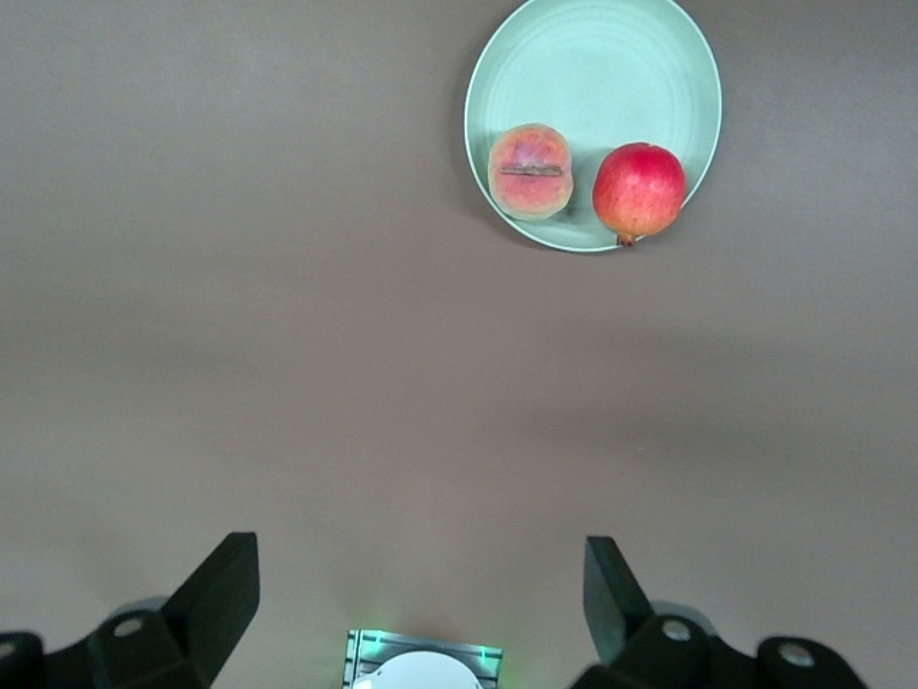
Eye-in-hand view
Question: How much jaw opening does the pomegranate seen at x=639, y=190 require? Give it in millimetres. No need to be exact. Leave out the unit.
Answer: 78

Question: How much jaw opening does the peach seen at x=531, y=180 require? Give it in millimetres. No need to be exact. Leave out the unit.
Answer: 69

